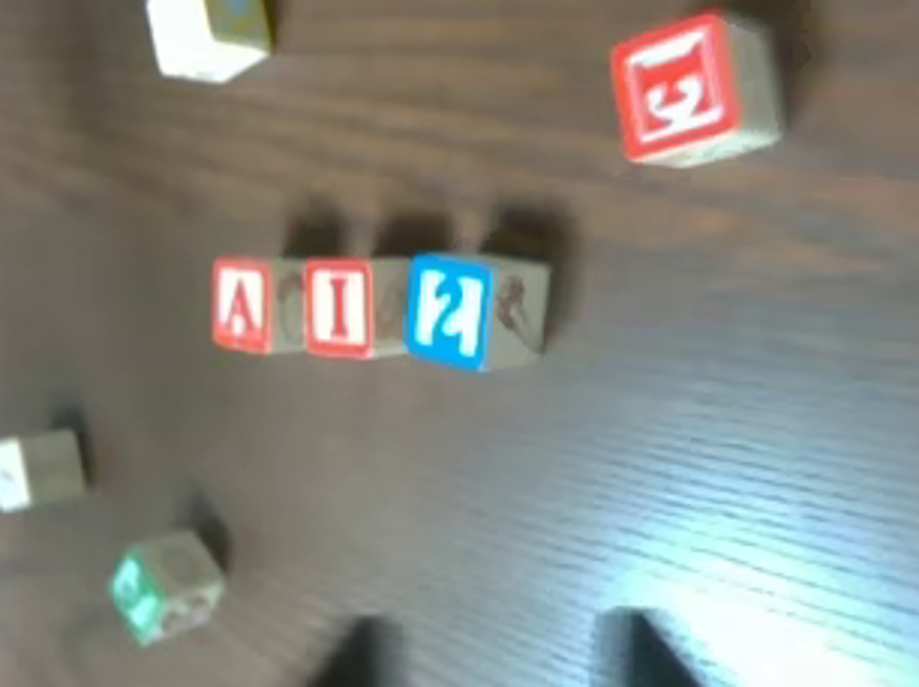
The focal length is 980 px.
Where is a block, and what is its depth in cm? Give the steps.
Position in the image: (695, 73)
Edges: (620, 105), (776, 74)
Apparent size = √((776 − 620)² + (105 − 74)²) = 159 px
Actual size ≈ 4.0 cm
Distance from the camera = focal length × actual size / apparent size = 980 × 4.0 / 159 = 24.7 cm
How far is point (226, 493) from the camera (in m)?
0.398
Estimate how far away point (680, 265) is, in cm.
27.0
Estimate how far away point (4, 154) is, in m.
0.483
